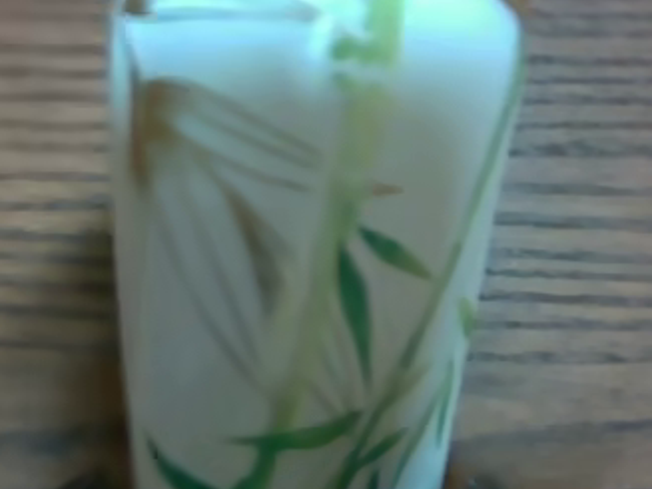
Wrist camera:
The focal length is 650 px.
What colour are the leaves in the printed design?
Dark green
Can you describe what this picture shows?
A pale object decorated with a plant design, including leaves and long thin stems, fills the middle of the view. It is seen up close against a surface with a wood grain pattern. The picture is rather blurry.
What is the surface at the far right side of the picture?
A wood-grain surface
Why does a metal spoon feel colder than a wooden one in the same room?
Metal conducts heat away from your hand faster than wood does.
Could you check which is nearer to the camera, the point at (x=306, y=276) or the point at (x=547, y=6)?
The point at (x=306, y=276) is closer to the camera.
